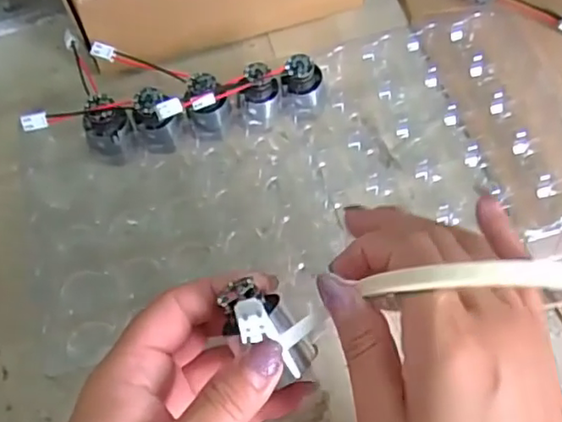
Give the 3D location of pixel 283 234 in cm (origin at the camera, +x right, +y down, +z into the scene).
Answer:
(0.1, 1.5, 38.0)

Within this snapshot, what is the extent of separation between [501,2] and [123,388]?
1.273ft

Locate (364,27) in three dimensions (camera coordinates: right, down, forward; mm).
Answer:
(64, -139, 465)

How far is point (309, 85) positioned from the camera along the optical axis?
404 mm

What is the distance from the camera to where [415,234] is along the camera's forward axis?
0.232 m

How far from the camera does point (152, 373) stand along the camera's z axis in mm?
235

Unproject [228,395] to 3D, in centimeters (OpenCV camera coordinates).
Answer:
(-1.9, 6.8, 22.6)

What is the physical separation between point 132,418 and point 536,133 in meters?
0.313

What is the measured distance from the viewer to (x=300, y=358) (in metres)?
0.250

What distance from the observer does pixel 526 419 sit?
7.99 inches

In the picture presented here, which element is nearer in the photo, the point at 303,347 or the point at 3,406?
the point at 303,347

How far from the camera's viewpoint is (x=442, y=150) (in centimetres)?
40.4

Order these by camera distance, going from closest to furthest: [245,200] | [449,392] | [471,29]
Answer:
[449,392], [245,200], [471,29]

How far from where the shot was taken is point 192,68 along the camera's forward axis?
1.476 feet

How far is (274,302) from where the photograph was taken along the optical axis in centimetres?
24.8

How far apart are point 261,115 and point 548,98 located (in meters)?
0.193

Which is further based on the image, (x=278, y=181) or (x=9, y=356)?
(x=278, y=181)

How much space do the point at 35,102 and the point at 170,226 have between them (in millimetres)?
144

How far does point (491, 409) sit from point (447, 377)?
0.059 feet

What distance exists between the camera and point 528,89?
1.353 feet

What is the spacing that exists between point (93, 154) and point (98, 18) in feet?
0.278

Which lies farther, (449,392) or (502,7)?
(502,7)

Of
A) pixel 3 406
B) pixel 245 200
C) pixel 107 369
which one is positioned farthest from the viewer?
pixel 245 200
